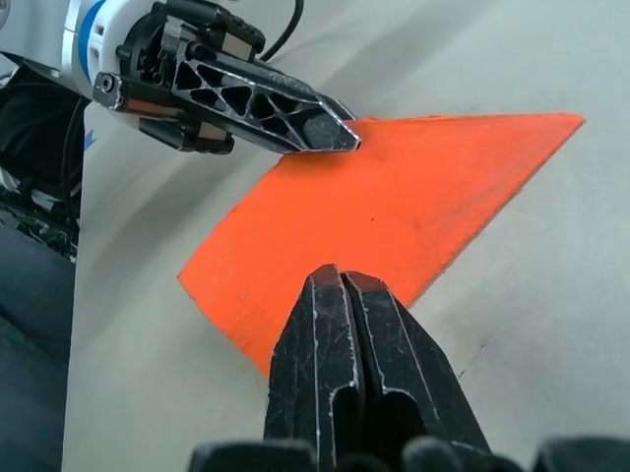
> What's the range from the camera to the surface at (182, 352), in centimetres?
19.0 cm
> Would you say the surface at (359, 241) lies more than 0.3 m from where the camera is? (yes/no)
no
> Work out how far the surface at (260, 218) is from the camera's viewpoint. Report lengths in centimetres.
16.2 cm
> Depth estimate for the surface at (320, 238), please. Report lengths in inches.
5.5 in
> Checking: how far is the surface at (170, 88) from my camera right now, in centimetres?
16.0 cm
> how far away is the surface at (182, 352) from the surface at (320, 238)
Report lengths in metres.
0.102 m
